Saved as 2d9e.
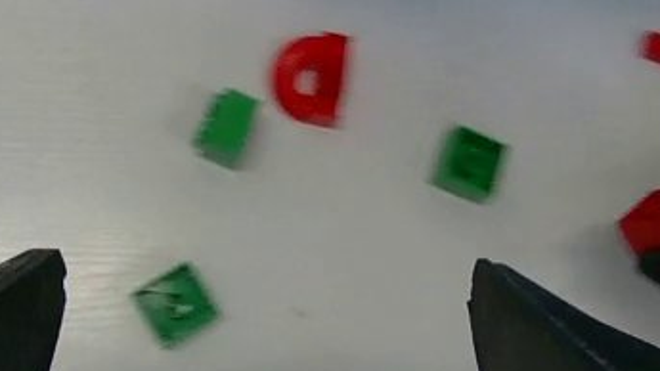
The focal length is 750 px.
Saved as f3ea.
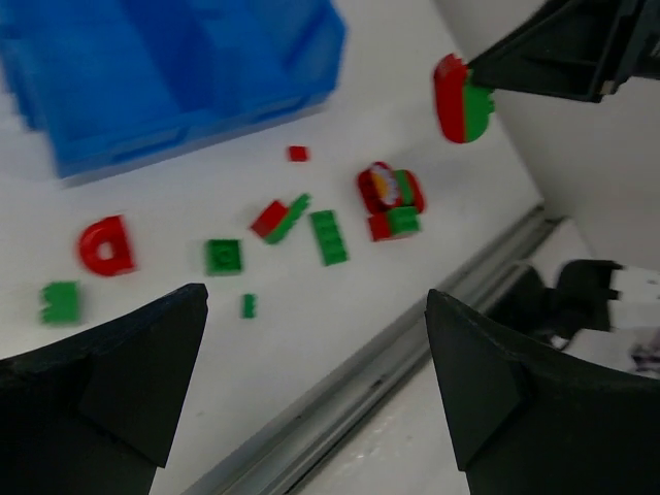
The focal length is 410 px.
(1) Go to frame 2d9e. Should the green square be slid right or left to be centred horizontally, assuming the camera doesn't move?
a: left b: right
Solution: b: right
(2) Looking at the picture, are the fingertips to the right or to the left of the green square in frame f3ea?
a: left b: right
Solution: b: right
